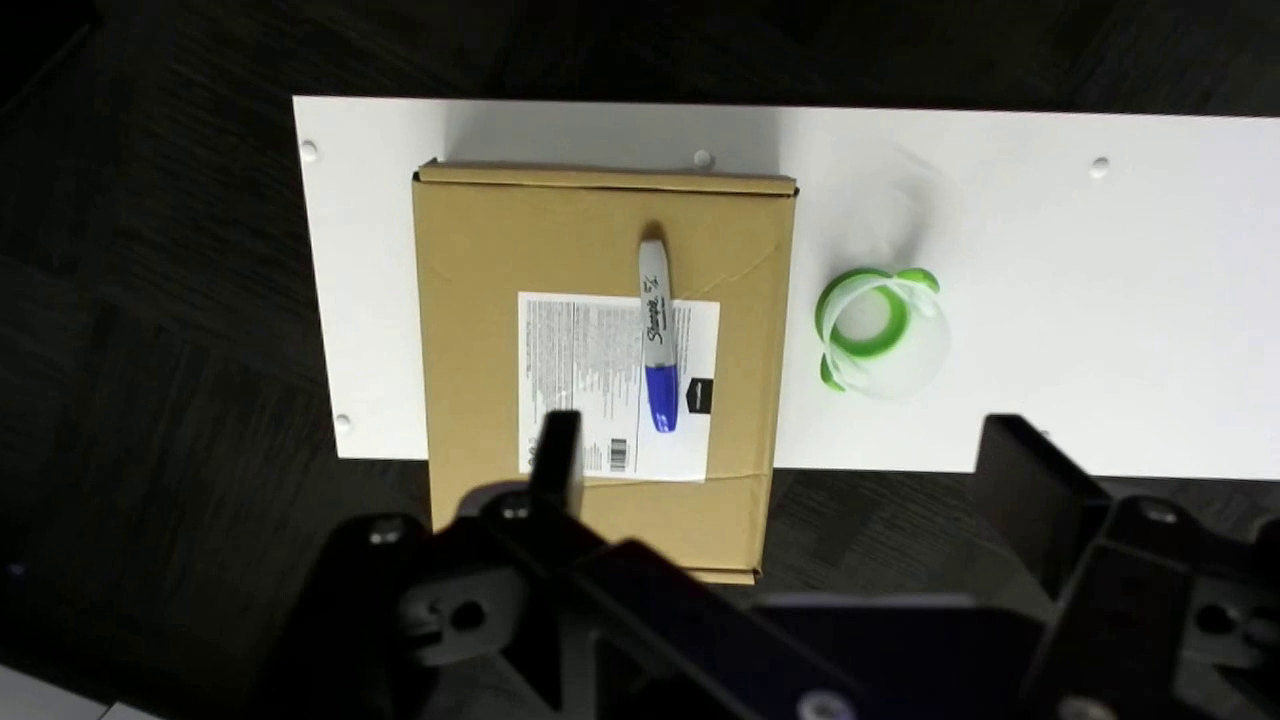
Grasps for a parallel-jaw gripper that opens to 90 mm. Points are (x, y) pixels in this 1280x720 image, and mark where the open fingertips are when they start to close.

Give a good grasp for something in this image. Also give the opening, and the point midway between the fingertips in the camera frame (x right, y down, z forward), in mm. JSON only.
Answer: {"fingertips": [[627, 330], [690, 325]], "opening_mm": 43, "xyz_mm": [9, -24, 504]}

